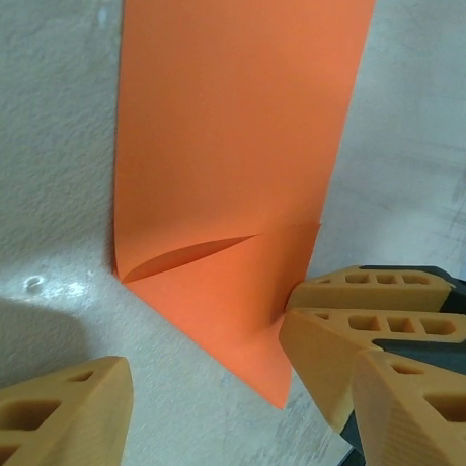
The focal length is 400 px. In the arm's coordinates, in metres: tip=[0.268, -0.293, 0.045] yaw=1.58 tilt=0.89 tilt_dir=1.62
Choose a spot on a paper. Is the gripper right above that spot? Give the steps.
Paper: pixel (229, 137)
Where the gripper would land: (157, 320)
Offset right in the picture ≈ 0.029 m
Offset up in the picture ≈ 0.047 m
Picture right, in the arm's axes = (cos(yaw), sin(yaw)) = (cos(1.58), sin(1.58)) = (-0.009, 1.000)
Picture up, in the arm's axes = (-sin(yaw), cos(yaw)) = (-1.000, -0.009)
Move = offset right × picture right + offset up × picture up = 0.029 × (-0.009, 1.000) + 0.047 × (-1.000, -0.009) = (-0.047, 0.029) m
Target = tip + move = (0.268, -0.293) + (-0.047, 0.029) = (0.221, -0.264) m
Length of the move = √((-0.047)² + 0.029²) = 0.055 m
Lined up (within 0.02 m)? 0.055 ≥ 0.02, so no
